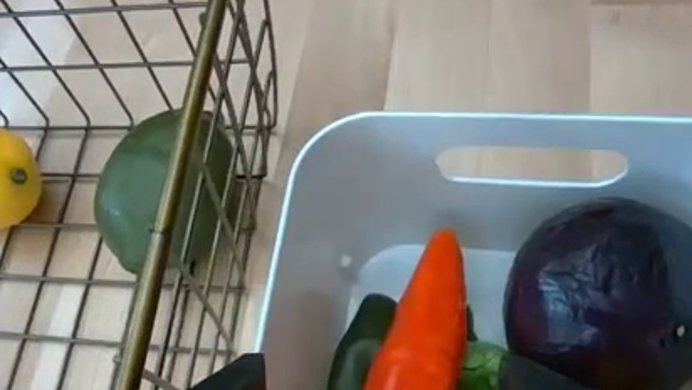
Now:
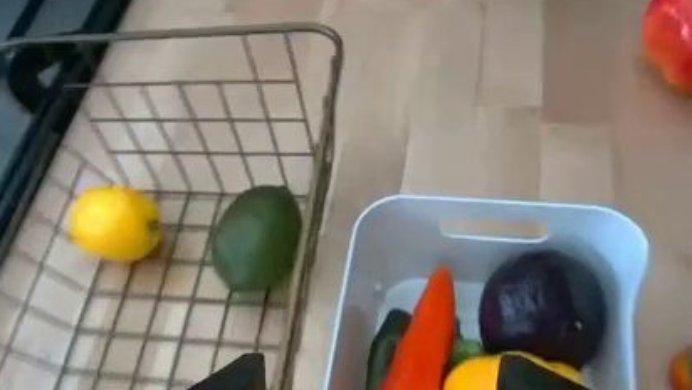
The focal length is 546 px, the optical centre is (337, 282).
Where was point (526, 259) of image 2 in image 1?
[586, 217]
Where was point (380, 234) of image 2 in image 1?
[342, 176]
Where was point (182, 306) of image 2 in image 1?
[74, 292]
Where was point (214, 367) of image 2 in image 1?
[115, 381]
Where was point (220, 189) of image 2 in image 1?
[129, 120]
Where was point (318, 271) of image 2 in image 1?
[264, 235]
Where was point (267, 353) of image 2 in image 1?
[190, 360]
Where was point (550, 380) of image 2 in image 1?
on the gripper
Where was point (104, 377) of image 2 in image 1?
out of view
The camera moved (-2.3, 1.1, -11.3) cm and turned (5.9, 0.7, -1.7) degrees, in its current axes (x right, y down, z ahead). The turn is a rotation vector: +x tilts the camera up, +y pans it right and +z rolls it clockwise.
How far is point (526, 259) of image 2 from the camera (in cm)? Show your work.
In image 1: (586, 217)
Lens distortion: small
Without the rotation = (586, 217) rotated by (-5.9, -0.7, 1.7) degrees = (577, 281)
Parallax in x = 577 - 526 = 51 px
Pixels from centre = 577 - 337 = 240 px
Depth = (focal length * move right - pixels from centre * move ahead) / parallax = (546 * (-2.3) - 240 * (-11.3)) / 51 = (-1255.8 - (-2712)) / 51 = 1456.2 / 51 = 28.6 cm
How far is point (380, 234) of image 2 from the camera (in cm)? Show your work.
In image 1: (342, 176)
Lens distortion: small
Without the rotation = (342, 176) rotated by (-5.9, -0.7, 1.7) degrees = (338, 233)
Parallax in x = 338 - 380 = -42 px
Pixels from centre = 338 - 337 = 1 px
Depth = (focal length * move right - pixels from centre * move ahead) / parallax = (546 * (-2.3) - 1 * (-11.3)) / (-42) = (-1255.8 - (-11.3)) / (-42) = -1244.5 / (-42) = 29.6 cm
